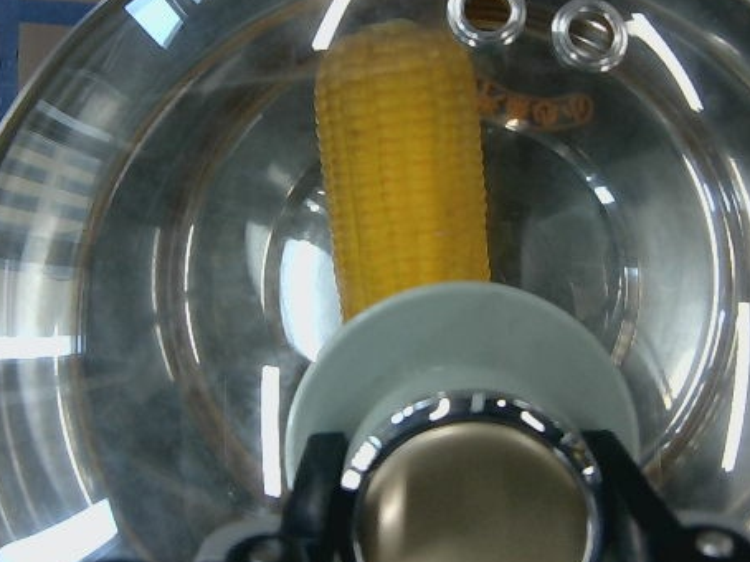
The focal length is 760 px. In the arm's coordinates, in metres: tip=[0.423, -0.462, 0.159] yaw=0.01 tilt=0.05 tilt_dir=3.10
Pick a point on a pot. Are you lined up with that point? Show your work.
Pot: pixel (706, 174)
Spot straight below the gripper: (461, 472)
Offset right in the image ≈ 0.077 m
Offset up in the image ≈ 0.055 m
Image right, in the arm's axes = (cos(yaw), sin(yaw)) = (cos(0.01), sin(0.01)) = (1.000, 0.010)
Image up, in the arm's axes = (-sin(yaw), cos(yaw)) = (-0.010, 1.000)
Move = offset right × image right + offset up × image up = 0.077 × (1.000, 0.010) + 0.055 × (-0.010, 1.000) = (0.076, 0.056) m
Target = tip + move = (0.423, -0.462) + (0.076, 0.056) = (0.499, -0.406) m
Distance to move = √(0.076² + 0.056²) = 0.094 m
Lined up (within 0.02 m)? 0.094 ≥ 0.02, so no
